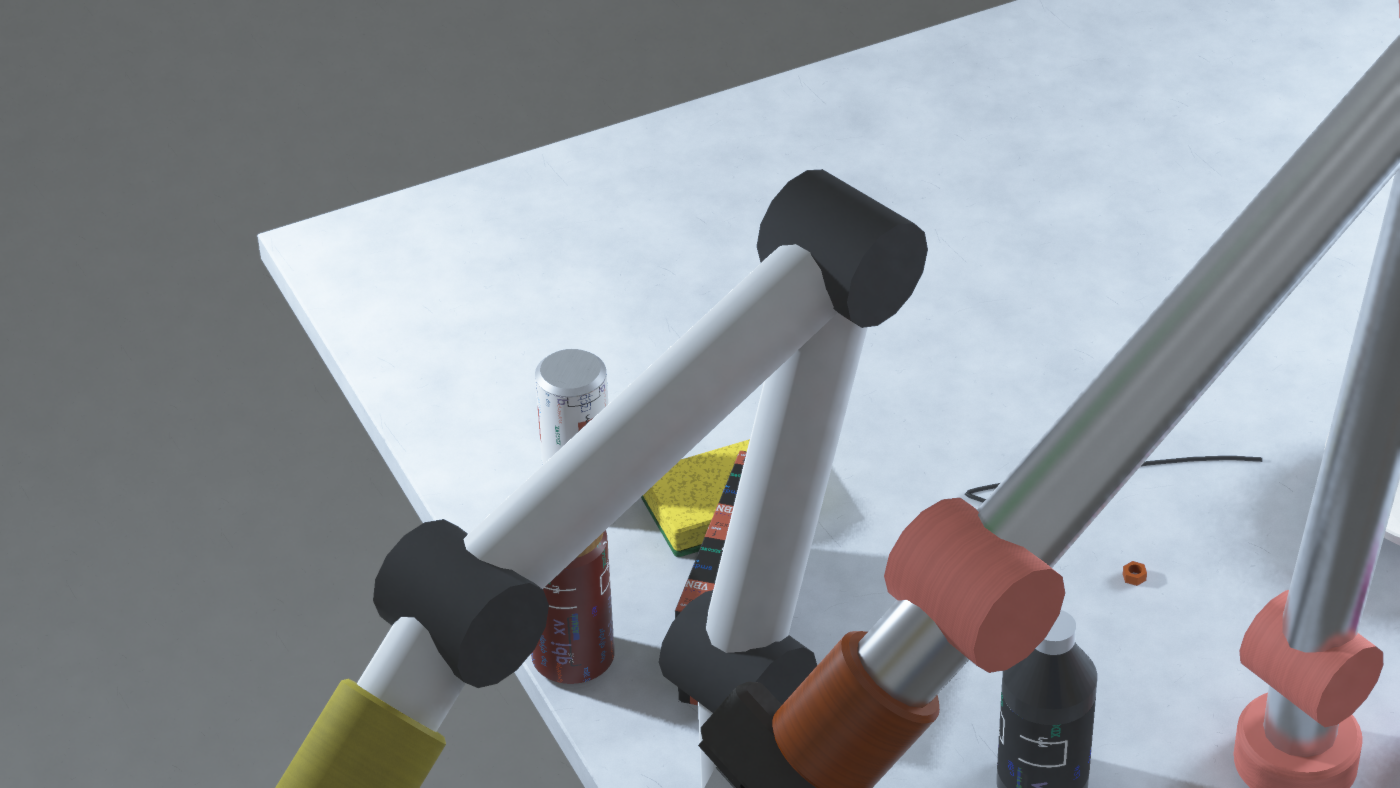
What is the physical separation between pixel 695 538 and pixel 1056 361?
1.177ft

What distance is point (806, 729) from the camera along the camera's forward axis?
1661 mm

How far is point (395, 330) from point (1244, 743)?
0.799m

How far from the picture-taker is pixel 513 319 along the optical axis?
2541 mm

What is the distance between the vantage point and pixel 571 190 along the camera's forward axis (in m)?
2.668

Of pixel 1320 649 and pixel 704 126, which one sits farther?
pixel 704 126

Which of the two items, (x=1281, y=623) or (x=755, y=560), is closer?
(x=755, y=560)

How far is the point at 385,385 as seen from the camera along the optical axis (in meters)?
2.483

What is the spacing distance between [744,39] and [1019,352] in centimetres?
199.1

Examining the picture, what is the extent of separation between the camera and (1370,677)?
2.079 m

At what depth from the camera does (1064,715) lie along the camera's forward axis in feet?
6.763

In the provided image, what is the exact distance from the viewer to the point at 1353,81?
2758 millimetres

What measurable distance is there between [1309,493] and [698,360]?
0.744 m

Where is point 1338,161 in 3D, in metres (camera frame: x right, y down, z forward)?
(0.354, -0.129, 1.717)

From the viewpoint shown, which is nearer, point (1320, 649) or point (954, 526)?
point (954, 526)

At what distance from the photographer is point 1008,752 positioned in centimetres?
210.6

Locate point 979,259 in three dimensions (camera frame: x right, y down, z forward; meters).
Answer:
(0.233, -0.112, 2.584)

